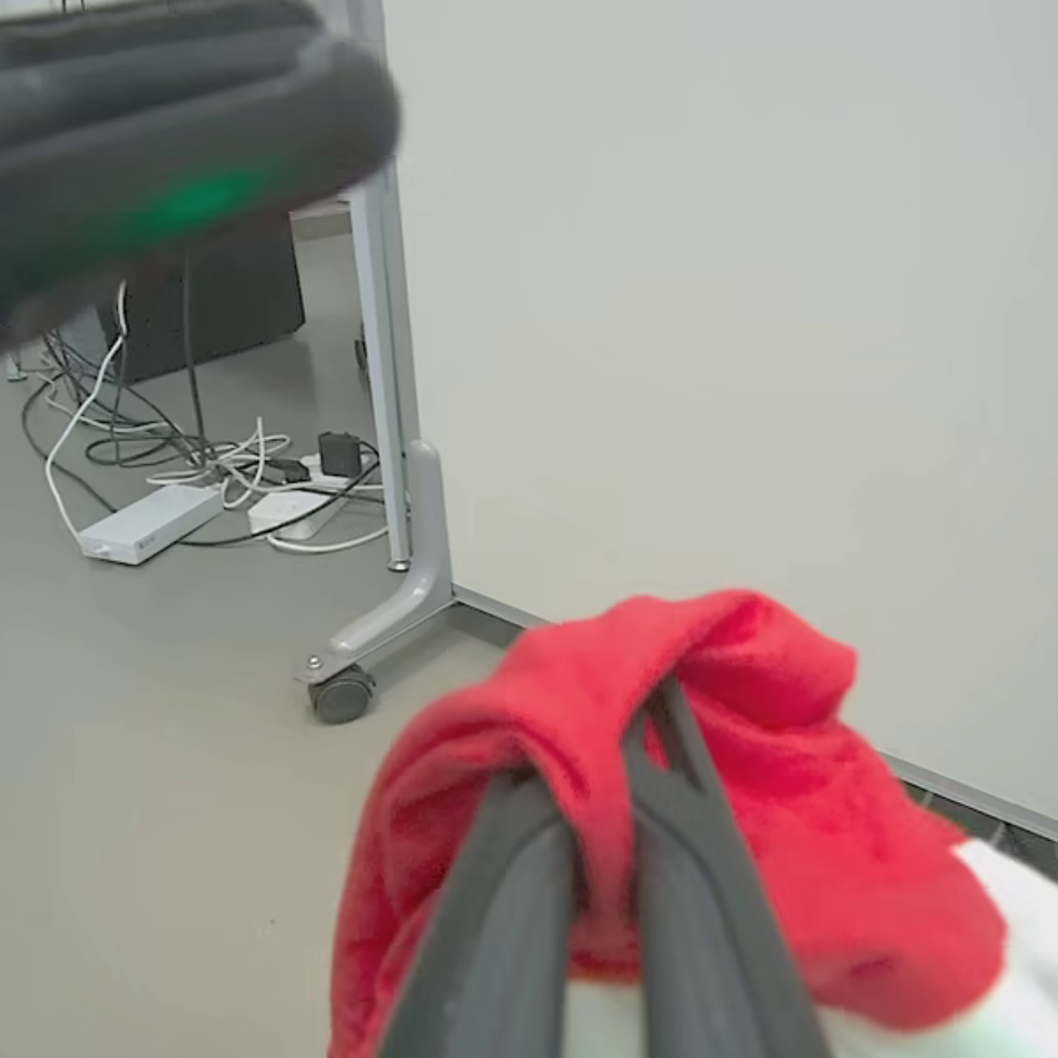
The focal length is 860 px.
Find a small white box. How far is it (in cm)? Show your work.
Location: (175, 508)
Opposite edges: (91, 557), (215, 489)
Span in the image = √((215 - 91)² + (557 - 489)²) = 141 px
True span ≈ 19.9 cm
Distance from the camera = focal length × true span / span in the image = 860 × 19.9 / 141 = 121.4 cm
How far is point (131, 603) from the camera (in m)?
1.06
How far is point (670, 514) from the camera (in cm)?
74.4
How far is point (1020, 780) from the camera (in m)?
0.67
